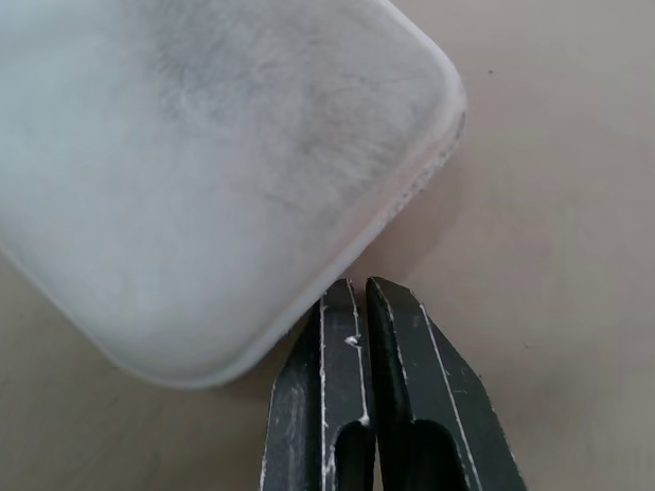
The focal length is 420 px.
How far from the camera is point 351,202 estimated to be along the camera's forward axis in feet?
0.272

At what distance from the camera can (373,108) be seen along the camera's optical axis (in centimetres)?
8.7

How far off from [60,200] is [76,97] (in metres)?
0.027

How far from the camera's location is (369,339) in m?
0.077

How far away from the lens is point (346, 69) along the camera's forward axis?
9.0 cm

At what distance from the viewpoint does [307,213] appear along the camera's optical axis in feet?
0.269

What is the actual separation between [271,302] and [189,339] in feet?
0.055

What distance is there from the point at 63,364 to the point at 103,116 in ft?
0.185

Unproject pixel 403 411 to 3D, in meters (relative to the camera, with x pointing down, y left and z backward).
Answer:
(0.024, -0.011, -0.061)

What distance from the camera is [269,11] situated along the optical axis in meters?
0.097

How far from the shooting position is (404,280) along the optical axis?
0.096 meters

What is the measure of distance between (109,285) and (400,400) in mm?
59

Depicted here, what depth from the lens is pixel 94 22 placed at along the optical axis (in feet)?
0.335

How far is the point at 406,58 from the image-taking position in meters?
0.092

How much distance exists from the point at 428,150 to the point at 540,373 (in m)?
0.056

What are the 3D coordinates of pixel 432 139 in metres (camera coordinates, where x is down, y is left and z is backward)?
(-0.023, -0.023, -0.090)

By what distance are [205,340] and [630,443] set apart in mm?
90

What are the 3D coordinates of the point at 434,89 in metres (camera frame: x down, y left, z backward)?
(-0.034, -0.023, -0.091)
